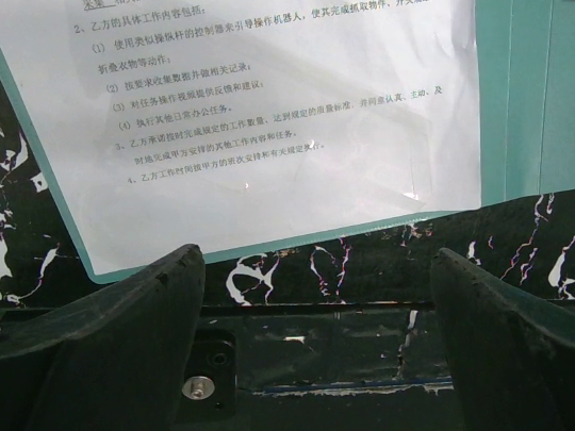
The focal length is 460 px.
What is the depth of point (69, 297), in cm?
24.7
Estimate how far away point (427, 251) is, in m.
0.274
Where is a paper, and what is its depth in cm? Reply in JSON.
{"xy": [242, 76], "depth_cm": 21.1}
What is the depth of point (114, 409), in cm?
8.8
